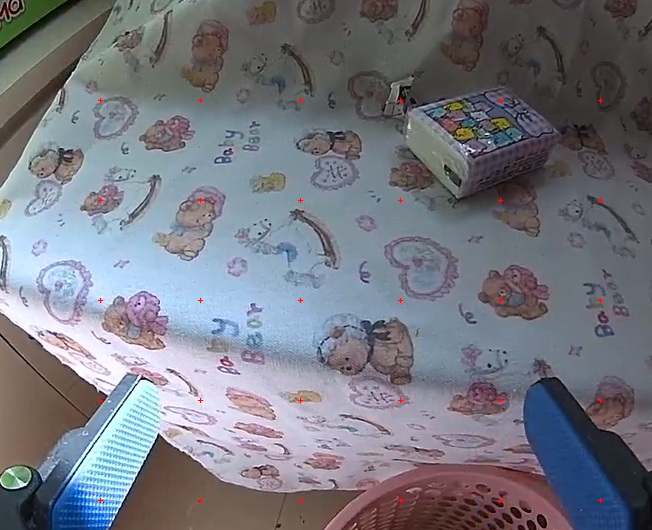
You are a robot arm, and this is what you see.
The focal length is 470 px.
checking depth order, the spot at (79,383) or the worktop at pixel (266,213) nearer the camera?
worktop at pixel (266,213)

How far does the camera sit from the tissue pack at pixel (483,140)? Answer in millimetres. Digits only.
223

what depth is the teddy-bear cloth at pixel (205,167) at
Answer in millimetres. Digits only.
251

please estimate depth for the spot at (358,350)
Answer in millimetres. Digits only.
181

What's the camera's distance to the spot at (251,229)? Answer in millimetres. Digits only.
222

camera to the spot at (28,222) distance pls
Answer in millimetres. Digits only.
223

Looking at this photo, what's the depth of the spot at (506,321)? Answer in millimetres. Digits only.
190

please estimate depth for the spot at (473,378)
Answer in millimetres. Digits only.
173

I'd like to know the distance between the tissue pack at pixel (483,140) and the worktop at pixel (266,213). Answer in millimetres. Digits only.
116

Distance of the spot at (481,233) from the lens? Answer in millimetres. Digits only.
222

